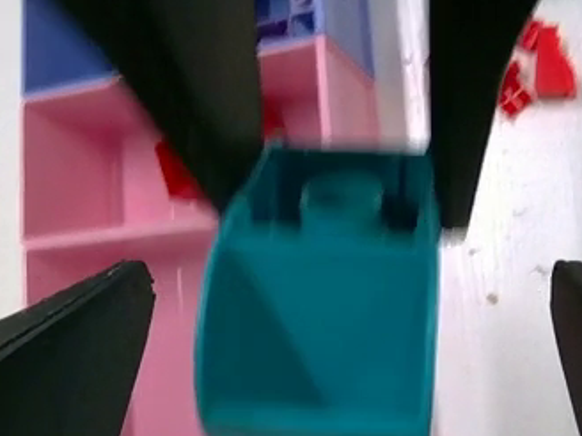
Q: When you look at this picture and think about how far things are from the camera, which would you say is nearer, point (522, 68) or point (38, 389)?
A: point (38, 389)
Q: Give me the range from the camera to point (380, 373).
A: 97 mm
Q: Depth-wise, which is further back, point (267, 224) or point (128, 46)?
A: point (267, 224)
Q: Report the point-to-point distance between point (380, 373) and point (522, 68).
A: 270 mm
